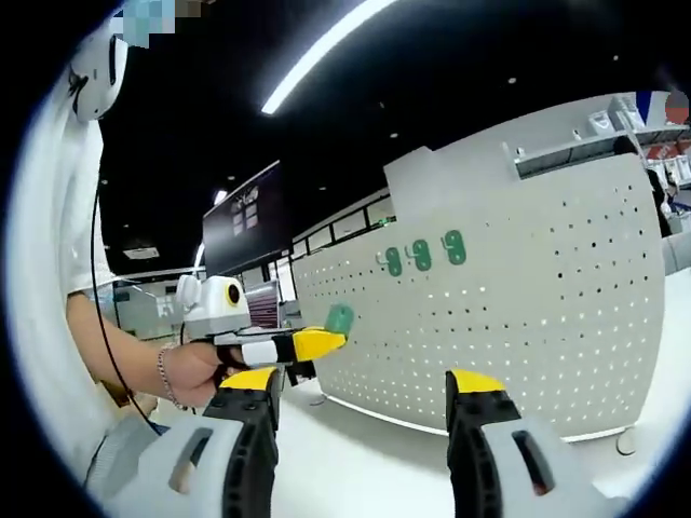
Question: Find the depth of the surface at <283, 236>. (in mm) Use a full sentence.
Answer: The distance from the camera to the surface at <283, 236> is 707 mm.

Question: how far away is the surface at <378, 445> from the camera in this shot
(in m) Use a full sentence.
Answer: Along the camera's viewing axis, the surface at <378, 445> is 0.315 m out.

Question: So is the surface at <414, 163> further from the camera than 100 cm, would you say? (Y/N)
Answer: Y

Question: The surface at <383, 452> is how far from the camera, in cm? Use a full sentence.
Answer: Measured from the camera, the surface at <383, 452> is 29.0 cm away.

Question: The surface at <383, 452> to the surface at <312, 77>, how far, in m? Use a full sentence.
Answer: As the crow flies, the surface at <383, 452> to the surface at <312, 77> is 2.561 m.

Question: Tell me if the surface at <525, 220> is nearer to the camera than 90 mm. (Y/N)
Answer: N

